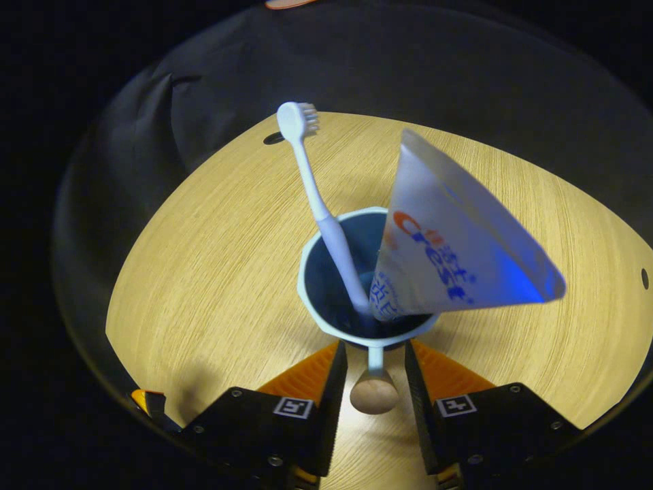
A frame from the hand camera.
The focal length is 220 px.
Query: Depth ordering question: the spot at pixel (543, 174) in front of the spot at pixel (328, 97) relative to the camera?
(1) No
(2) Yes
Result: 2
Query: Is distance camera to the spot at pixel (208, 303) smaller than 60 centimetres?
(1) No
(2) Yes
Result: 2
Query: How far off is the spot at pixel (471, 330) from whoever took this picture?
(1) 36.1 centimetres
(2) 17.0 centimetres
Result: 2
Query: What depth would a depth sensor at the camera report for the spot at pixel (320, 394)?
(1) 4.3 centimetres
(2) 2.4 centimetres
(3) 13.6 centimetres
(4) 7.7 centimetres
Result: 4
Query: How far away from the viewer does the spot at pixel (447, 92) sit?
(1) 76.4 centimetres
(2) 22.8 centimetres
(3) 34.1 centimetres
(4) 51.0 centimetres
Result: 2
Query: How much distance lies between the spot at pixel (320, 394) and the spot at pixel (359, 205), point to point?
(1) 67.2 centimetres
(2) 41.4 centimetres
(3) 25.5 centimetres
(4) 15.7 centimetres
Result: 3
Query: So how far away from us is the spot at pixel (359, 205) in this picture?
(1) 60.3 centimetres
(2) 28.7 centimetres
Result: 2
